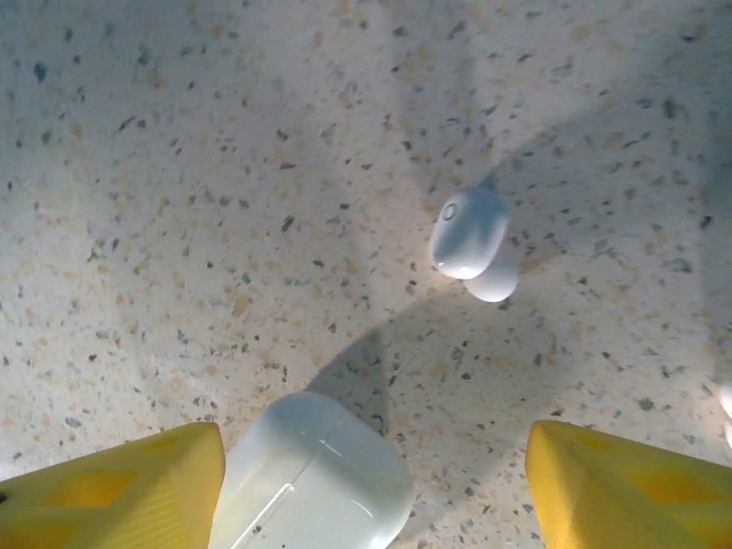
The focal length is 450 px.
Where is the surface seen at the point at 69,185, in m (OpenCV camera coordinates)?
(-0.078, -0.024, 0.115)

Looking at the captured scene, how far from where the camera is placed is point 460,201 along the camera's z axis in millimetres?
101

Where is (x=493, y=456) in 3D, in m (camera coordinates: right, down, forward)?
(0.034, 0.048, 0.119)

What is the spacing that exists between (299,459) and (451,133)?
0.087 m

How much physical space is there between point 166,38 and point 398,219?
0.073m

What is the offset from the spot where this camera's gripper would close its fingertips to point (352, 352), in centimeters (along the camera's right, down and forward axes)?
(-0.5, -1.5, 2.4)

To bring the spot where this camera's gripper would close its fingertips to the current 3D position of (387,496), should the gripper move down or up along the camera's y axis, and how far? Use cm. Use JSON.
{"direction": "down", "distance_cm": 1.7}

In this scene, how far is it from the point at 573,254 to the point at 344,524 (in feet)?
0.283

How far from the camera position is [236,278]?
0.116 meters

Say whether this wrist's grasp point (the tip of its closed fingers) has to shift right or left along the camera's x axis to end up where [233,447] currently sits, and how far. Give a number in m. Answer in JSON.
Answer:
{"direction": "left", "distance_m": 0.035}

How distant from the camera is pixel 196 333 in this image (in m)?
0.119

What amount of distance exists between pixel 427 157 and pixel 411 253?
24 millimetres

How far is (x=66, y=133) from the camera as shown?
11.4 centimetres

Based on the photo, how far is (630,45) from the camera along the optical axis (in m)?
0.105

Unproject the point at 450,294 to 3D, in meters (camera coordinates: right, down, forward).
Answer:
(0.021, 0.004, 0.114)

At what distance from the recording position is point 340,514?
10.6 cm

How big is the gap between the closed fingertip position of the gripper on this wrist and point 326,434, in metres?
0.018

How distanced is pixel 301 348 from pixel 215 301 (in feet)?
0.084

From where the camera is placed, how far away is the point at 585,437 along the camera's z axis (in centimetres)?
8.0

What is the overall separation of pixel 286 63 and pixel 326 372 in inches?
3.09

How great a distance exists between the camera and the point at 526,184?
110 mm

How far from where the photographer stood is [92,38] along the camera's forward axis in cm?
11.1
